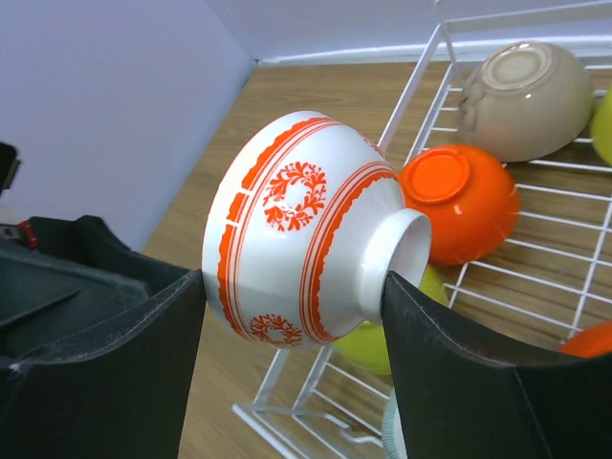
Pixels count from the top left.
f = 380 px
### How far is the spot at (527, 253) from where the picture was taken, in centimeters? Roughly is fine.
The camera is 34 cm from the spot at (527, 253).

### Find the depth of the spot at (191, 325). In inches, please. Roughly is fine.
5 in or so.

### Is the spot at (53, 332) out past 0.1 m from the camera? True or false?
true

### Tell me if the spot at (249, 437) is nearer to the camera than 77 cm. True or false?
true

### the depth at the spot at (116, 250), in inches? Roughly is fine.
Roughly 11 in.

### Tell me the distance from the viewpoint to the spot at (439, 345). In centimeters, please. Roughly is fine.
Depth: 8 cm.

